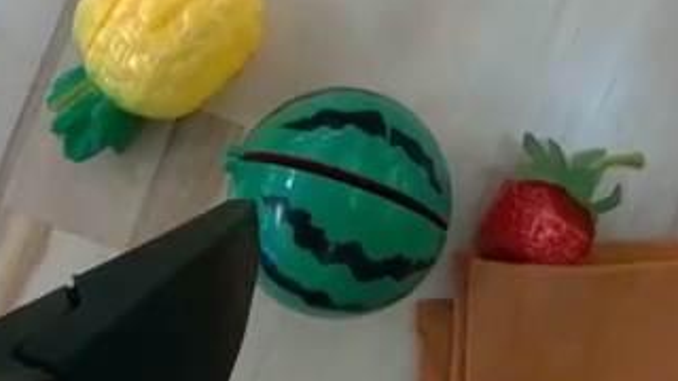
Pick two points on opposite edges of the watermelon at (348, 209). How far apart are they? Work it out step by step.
Real size ≈ 5.9 cm
Endpoints: (308, 94), (383, 308)
Size in the image = √((383 - 308)² + (308 - 94)²) = 227 px
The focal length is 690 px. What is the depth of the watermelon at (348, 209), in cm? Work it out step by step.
Depth = focal length · real size / size in the image = 690 · 5.9 / 227 = 17.9 cm
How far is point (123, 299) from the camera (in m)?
0.071
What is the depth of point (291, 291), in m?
0.174
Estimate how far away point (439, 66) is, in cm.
22.7
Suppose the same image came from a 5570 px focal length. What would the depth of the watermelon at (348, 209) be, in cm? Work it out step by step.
Depth = focal length · real size / size in the image = 5570 · 5.9 / 227 = 144.8 cm
